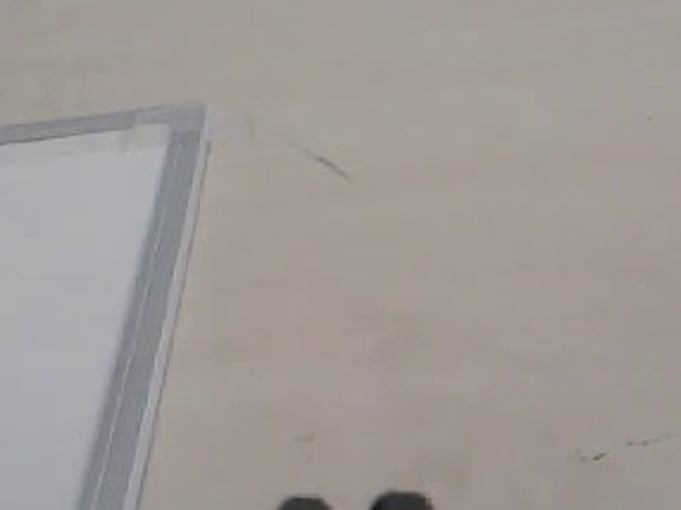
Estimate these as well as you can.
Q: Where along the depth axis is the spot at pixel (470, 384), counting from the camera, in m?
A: 0.371
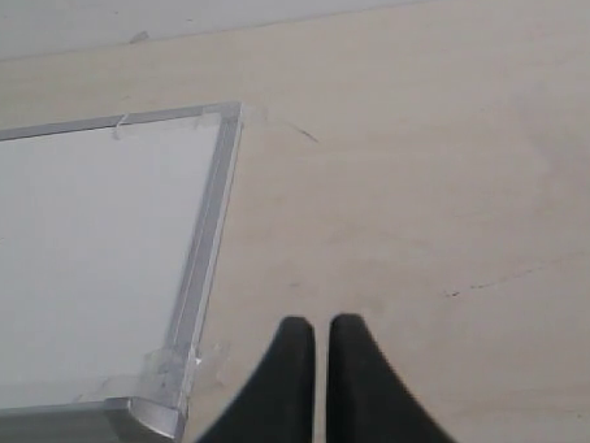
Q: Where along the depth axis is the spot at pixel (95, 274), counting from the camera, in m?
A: 0.404
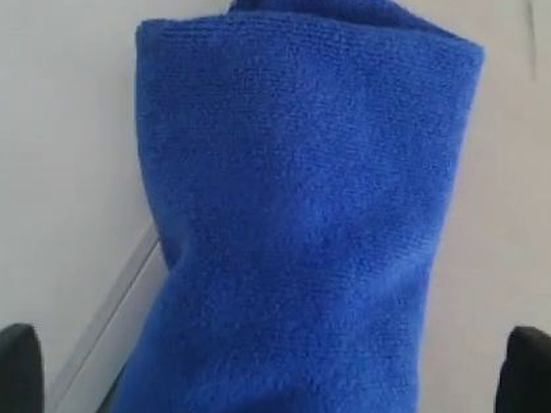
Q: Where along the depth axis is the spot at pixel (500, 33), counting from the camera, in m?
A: 0.197
